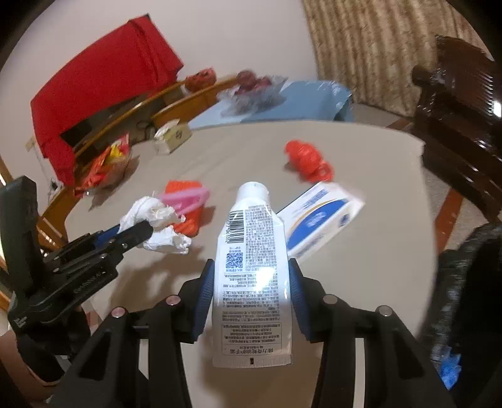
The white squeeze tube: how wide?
1.7 in
